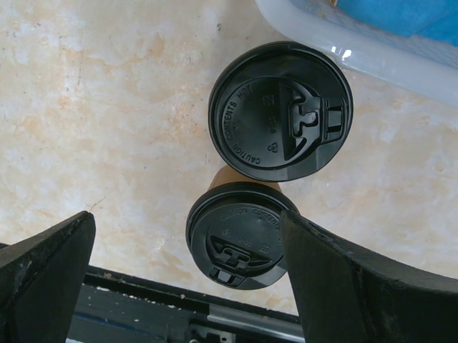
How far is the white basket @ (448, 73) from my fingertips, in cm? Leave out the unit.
15.6
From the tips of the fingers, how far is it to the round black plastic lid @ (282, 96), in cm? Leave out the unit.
9.1
